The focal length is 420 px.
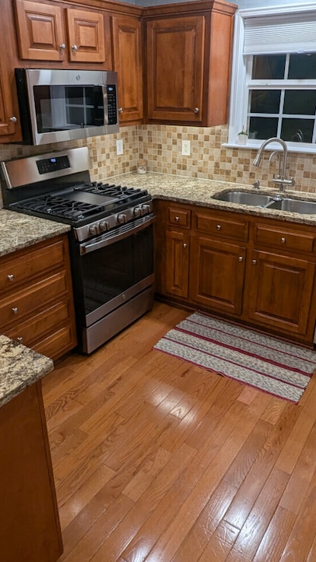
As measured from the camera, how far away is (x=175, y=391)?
2.51 metres

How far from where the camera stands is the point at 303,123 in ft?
9.89

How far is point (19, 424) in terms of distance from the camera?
122 cm

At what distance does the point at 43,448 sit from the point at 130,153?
2.82 m

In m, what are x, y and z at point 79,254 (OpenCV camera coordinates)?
(-0.46, -0.16, 2.47)

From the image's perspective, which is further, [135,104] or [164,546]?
[135,104]

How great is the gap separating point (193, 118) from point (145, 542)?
8.43 ft

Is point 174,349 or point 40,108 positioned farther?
point 174,349

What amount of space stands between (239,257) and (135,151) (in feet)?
4.85

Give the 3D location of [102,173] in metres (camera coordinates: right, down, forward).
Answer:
(-0.45, -0.89, 3.38)

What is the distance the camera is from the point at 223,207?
2794 millimetres

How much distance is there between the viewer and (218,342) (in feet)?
9.65

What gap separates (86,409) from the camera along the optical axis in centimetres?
237

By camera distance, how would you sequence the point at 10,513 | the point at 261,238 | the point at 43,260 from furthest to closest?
the point at 261,238, the point at 43,260, the point at 10,513

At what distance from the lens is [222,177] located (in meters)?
3.36

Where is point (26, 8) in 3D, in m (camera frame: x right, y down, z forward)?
(-0.71, -1.48, 2.18)

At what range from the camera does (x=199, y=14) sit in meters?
2.74

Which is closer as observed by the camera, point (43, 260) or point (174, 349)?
point (43, 260)

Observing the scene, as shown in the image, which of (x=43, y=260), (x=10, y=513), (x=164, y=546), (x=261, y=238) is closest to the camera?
(x=10, y=513)

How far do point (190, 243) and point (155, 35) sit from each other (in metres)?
1.54

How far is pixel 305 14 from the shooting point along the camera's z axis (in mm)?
2726

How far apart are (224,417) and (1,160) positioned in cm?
202

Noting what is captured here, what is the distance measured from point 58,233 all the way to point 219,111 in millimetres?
1631
